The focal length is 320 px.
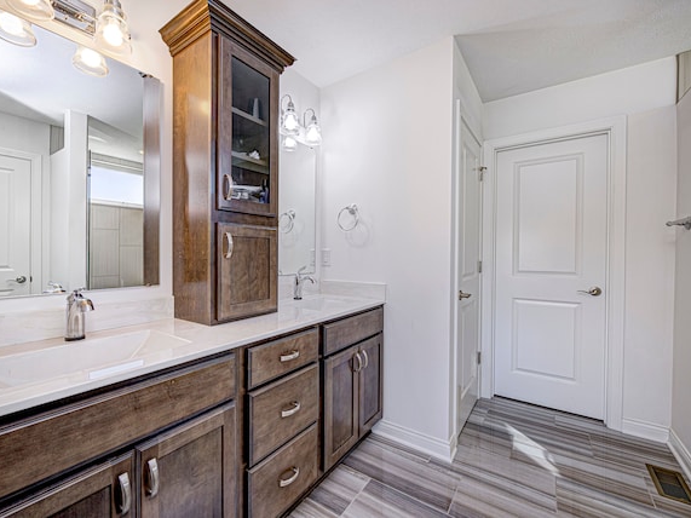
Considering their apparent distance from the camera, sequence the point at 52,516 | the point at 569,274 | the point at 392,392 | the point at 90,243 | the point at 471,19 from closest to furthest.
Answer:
the point at 52,516
the point at 90,243
the point at 471,19
the point at 392,392
the point at 569,274

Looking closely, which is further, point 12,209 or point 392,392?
point 392,392

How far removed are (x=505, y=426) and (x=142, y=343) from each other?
2.30m

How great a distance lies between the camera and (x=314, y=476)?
4.97 ft

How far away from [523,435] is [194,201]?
2.44m

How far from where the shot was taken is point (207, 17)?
133 cm

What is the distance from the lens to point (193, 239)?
4.76 ft

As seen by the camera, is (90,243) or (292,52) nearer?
(90,243)

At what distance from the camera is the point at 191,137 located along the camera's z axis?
145 centimetres

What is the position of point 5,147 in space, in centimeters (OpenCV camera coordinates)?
(-118, -39, 107)

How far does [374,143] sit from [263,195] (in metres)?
0.92

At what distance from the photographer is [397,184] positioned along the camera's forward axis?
81.5 inches

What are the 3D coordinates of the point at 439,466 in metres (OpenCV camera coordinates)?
(0.53, 1.16, 1.82)

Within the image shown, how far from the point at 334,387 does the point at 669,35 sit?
107 inches

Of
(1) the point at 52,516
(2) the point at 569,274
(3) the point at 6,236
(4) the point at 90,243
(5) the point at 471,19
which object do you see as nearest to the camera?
(1) the point at 52,516

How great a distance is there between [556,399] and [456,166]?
1954mm

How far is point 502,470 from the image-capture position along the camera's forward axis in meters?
1.79

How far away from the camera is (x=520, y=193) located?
8.58ft

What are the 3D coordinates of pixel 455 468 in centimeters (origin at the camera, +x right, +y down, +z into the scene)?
(61, 116, 179)

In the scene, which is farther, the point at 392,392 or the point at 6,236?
the point at 392,392

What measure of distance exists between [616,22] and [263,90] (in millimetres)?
1924

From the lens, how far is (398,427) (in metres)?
2.05

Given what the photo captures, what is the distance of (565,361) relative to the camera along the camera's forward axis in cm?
246
